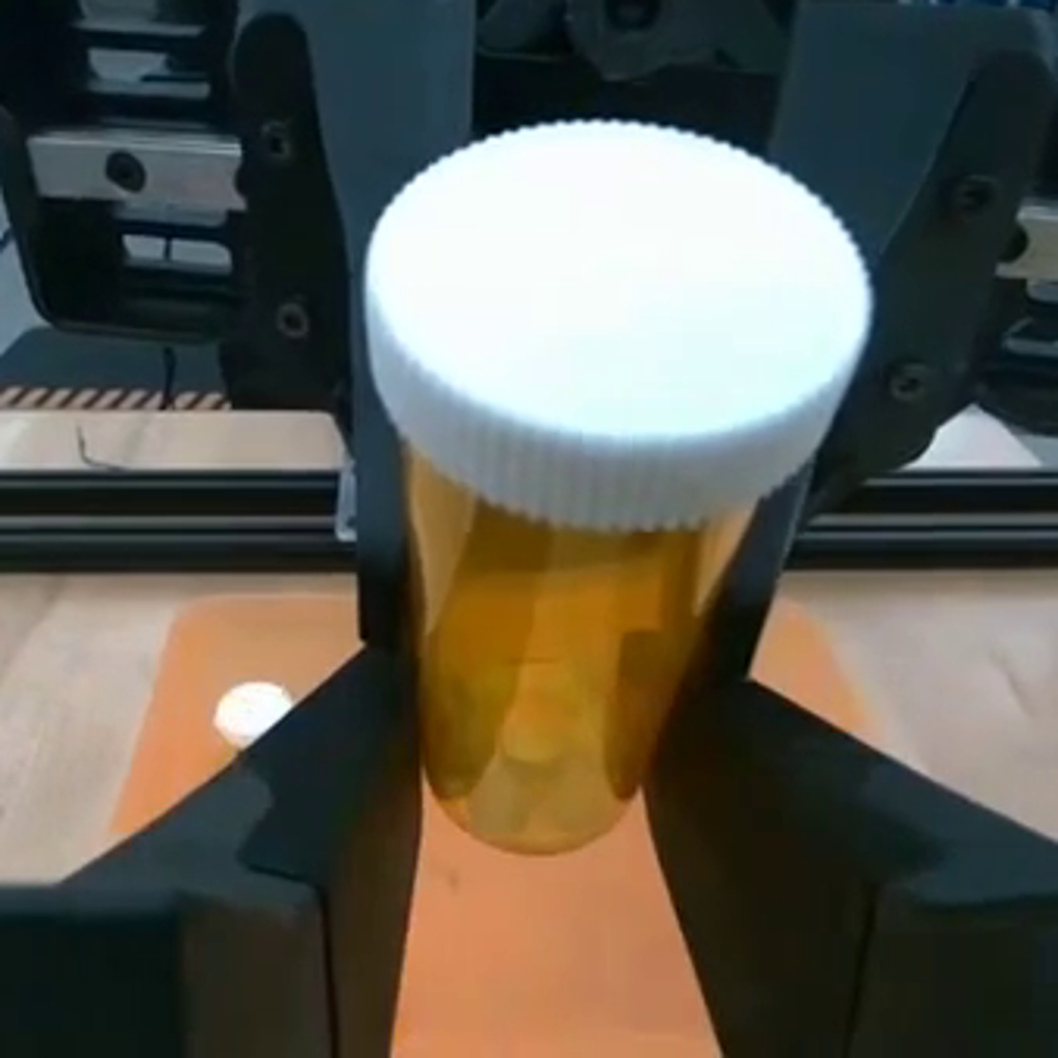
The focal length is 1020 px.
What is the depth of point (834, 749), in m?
0.076
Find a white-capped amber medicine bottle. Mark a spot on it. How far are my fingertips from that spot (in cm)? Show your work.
Where the fingertips would meet: at (535, 681), depth ≈ 11.0 cm
White-capped amber medicine bottle: at (615, 295), depth ≈ 5.1 cm
Forward = object depth − fingertip depth = 5.1 − 11.0 = -5.9 cm
Right of the fingertips ≈ -0.1 cm
Down from the fingertips ≈ -3.0 cm
Straight-line distance = √(forward² + right² + down²) = √((-5.9)² + (-0.1)² + (-3.0)²) = 6.6 cm
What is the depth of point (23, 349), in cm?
258.4
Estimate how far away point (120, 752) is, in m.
0.420
